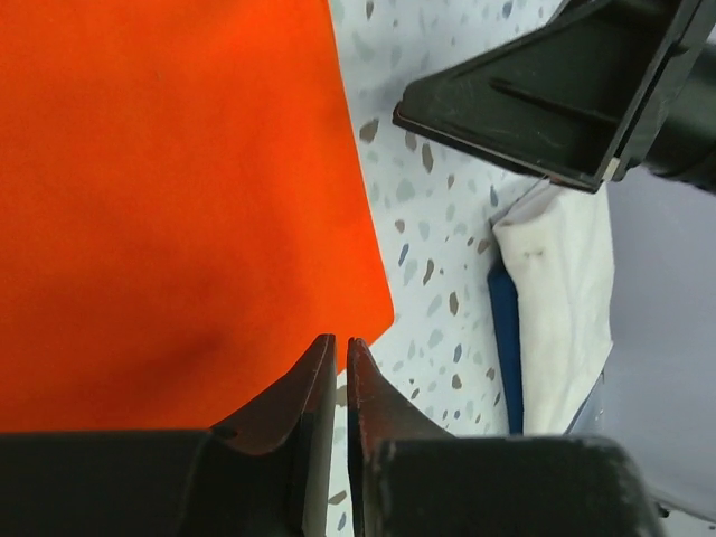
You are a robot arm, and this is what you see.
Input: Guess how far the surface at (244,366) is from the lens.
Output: ~182 mm.
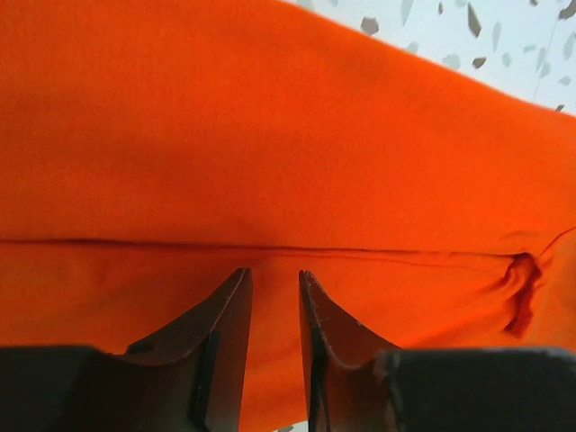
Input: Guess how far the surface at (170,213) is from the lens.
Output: ~144 mm.
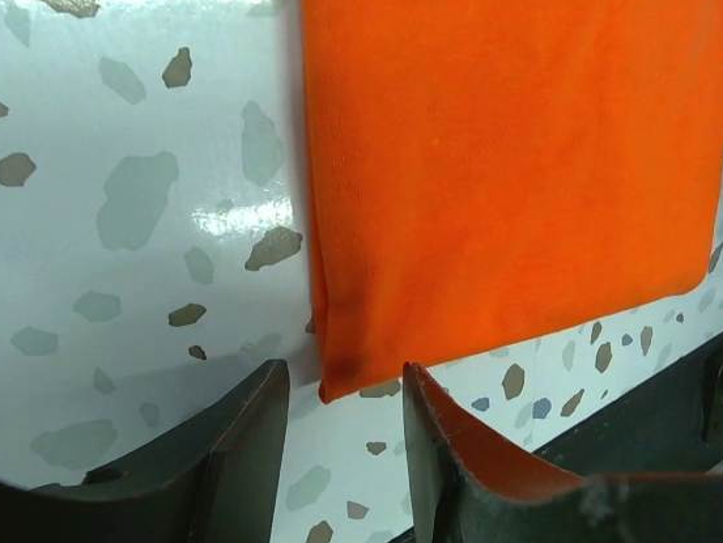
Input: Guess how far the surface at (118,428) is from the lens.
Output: ~143 mm.
